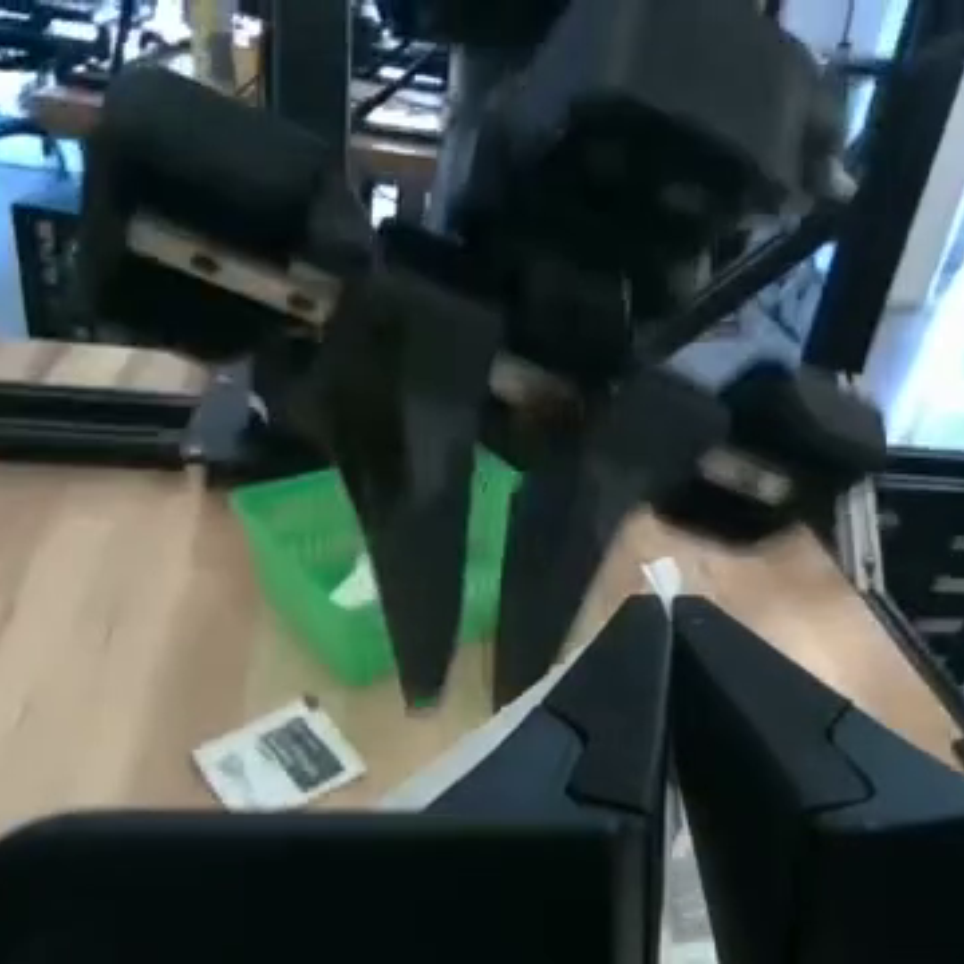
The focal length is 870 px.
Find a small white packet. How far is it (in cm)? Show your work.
Location: (285, 759)
Edge pixels: (216, 792), (339, 733)
Span in pixels = √((339 - 216)² + (792 - 733)²) = 136 px
Real span ≈ 5.5 cm
Depth = focal length · real span / span in pixels = 870 · 5.5 / 136 = 35.2 cm
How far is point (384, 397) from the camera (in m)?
0.20
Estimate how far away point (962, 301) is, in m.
4.17
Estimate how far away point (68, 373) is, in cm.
63.1
